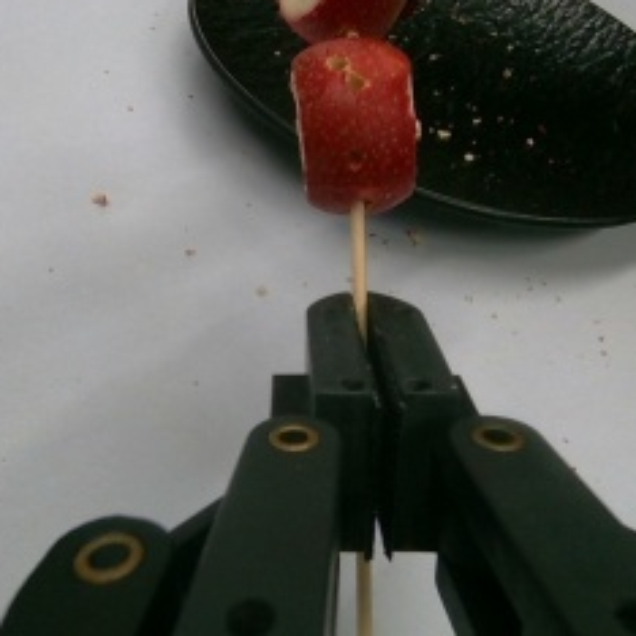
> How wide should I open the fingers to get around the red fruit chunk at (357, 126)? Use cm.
1.7cm.
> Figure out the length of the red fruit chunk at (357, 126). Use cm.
2.5cm.
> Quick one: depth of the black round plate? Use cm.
22.4cm.
